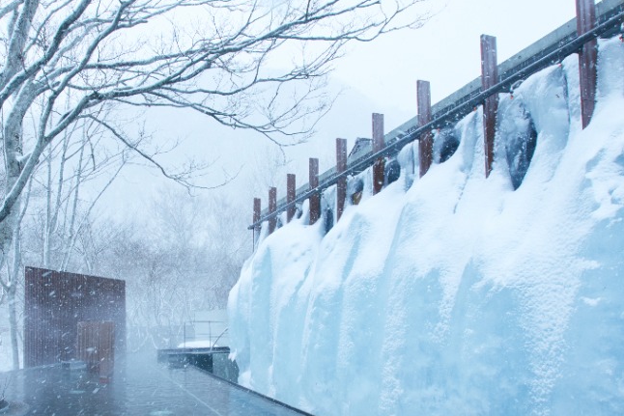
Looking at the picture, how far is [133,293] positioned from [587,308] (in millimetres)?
34712

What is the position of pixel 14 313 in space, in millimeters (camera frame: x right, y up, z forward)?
(-10825, -3790, 17124)

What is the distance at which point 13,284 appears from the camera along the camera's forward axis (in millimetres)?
16864

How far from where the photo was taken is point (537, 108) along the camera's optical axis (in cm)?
721

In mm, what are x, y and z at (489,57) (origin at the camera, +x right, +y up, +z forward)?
(2427, 2090, 8414)

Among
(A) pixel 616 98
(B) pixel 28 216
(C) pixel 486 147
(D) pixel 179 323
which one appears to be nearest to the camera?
(A) pixel 616 98

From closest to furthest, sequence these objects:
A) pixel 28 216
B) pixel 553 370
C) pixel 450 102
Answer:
pixel 553 370 → pixel 450 102 → pixel 28 216

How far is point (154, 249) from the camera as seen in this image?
36604mm

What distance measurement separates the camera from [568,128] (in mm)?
6694

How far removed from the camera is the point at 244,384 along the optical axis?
49.2 feet

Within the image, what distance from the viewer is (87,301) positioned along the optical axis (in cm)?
1787

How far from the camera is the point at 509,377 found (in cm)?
557

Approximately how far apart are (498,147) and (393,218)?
2102 mm

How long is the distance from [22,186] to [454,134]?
690cm

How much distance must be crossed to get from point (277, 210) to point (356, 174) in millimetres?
4546

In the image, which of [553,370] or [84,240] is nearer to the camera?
[553,370]

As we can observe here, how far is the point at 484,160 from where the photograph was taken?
25.4 feet

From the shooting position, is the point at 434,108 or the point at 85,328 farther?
the point at 85,328

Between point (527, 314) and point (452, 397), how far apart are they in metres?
1.45

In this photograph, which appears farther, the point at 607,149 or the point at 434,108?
the point at 434,108

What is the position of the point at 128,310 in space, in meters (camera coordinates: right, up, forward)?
(-15.87, -8.86, 42.57)

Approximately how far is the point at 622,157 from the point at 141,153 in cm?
771

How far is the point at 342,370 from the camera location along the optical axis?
871 centimetres
